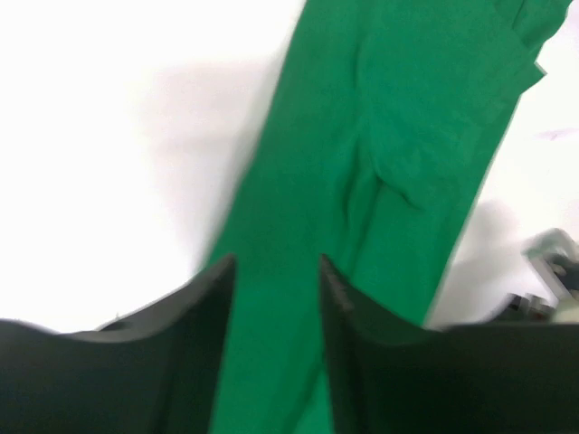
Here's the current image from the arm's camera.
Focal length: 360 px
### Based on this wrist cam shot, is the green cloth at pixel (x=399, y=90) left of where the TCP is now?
nope

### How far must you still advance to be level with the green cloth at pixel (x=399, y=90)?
171 mm forward.

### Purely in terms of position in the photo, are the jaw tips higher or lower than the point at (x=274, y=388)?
Higher.

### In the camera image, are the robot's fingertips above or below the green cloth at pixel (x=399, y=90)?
Below.

